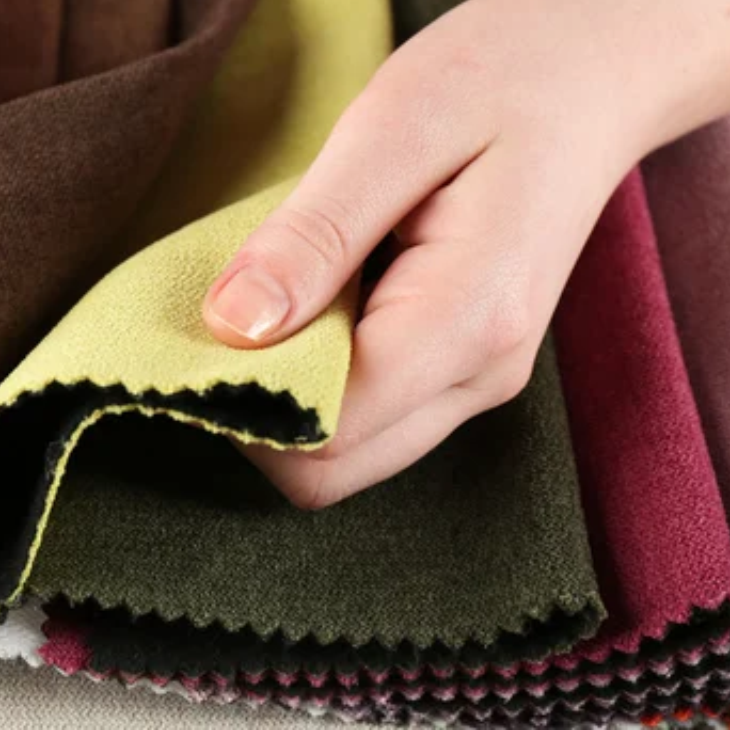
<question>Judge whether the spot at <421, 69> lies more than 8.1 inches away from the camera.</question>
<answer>yes</answer>
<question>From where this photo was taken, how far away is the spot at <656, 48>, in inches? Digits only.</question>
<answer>17.2</answer>
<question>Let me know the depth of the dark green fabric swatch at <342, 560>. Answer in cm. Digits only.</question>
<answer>39.4</answer>
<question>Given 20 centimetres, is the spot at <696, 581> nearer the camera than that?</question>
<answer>no</answer>
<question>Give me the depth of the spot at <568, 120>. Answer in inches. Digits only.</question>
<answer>16.3</answer>
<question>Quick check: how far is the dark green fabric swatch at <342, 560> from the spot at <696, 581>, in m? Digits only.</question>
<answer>0.074</answer>
